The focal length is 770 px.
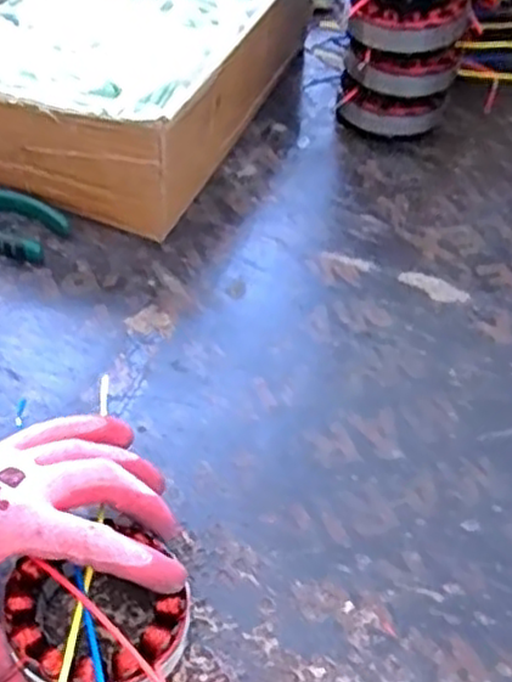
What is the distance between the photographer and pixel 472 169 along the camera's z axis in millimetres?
650

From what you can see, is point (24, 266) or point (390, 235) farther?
point (390, 235)

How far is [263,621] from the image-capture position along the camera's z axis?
36.6cm

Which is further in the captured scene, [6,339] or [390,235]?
[390,235]

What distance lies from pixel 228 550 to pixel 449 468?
5.38 inches

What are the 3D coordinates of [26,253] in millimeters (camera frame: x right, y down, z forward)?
(-159, -58, 531)

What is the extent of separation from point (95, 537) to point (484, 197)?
430 mm

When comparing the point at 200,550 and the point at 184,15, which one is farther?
the point at 184,15

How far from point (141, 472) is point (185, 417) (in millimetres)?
86

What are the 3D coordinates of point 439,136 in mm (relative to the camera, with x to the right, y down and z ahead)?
(142, -156, 671)

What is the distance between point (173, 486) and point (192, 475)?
1.8 centimetres

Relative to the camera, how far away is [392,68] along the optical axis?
622mm

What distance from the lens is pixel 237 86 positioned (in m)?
0.60

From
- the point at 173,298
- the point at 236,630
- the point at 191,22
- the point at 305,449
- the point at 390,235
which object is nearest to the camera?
the point at 236,630

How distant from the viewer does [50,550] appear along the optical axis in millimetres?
314

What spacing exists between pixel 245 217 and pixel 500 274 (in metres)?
0.18

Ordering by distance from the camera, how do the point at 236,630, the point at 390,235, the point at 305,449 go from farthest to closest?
1. the point at 390,235
2. the point at 305,449
3. the point at 236,630

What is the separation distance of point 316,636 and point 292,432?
0.13 metres

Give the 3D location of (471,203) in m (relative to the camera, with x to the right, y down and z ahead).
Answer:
(0.157, -0.097, 0.621)

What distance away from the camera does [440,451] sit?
449mm

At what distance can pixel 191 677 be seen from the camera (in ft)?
1.12

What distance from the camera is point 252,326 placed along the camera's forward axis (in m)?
0.51

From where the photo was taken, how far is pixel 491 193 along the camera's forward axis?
2.069 ft
